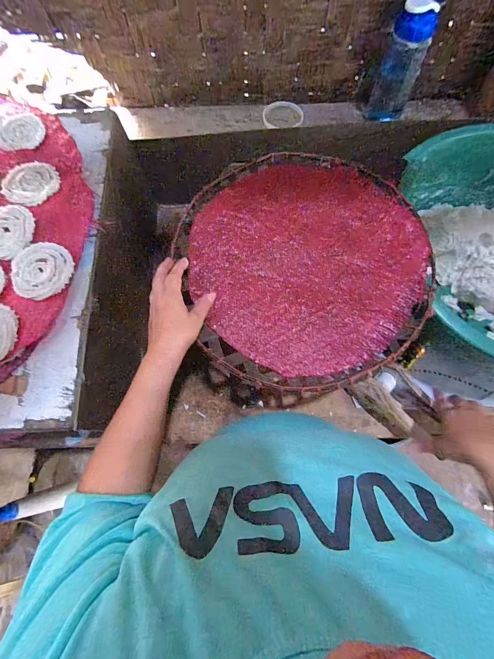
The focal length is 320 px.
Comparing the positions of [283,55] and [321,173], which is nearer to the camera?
[321,173]

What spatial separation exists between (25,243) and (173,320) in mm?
242

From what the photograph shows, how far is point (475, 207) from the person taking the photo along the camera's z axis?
64.0 centimetres

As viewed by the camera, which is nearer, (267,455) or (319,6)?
(267,455)

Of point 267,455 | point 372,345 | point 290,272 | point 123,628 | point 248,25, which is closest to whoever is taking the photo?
point 123,628

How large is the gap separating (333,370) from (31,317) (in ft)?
1.32

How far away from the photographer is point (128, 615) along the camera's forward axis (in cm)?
19.3

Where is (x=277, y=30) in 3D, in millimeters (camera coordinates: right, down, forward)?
(57, -560, 600)

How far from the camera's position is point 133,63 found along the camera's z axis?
2.148ft

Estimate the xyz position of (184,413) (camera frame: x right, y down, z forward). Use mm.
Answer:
(-120, 162, 614)

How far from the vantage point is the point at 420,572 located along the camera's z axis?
7.97 inches

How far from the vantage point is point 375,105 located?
0.67 meters

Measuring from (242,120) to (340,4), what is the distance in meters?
0.25

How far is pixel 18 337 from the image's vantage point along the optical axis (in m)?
0.41

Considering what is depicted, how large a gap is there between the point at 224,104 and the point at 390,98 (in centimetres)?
35.5

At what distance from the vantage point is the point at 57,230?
17.94 inches

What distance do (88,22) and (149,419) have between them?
0.73 metres

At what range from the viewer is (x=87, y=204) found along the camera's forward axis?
0.48 metres

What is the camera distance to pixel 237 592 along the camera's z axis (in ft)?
0.66

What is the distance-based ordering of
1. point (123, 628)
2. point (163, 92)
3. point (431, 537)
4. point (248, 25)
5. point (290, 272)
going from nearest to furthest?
point (123, 628) < point (431, 537) < point (290, 272) < point (248, 25) < point (163, 92)

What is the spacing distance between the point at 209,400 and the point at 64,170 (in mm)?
454

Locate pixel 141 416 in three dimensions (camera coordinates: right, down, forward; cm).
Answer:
(-12.4, 10.2, 37.6)

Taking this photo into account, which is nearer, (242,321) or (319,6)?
(242,321)
